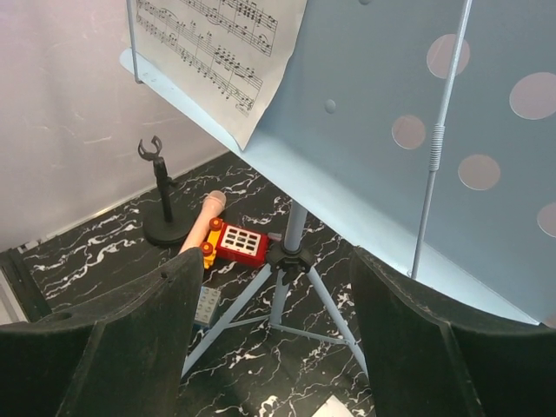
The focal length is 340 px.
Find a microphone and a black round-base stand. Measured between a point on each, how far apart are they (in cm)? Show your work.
Microphone: pixel (215, 201), depth ≈ 76.2 cm
Black round-base stand: pixel (161, 232), depth ≈ 72.4 cm
Offset in the image plane ≈ 12.7 cm
Depth offset = 76.2 - 72.4 = 3.8 cm
Distance = sqrt(offset in the image plane^2 + depth offset^2) = sqrt(12.7^2 + 3.8^2) = 13.3 cm
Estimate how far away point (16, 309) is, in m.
0.604
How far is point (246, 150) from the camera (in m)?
0.257
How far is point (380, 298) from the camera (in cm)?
10.4
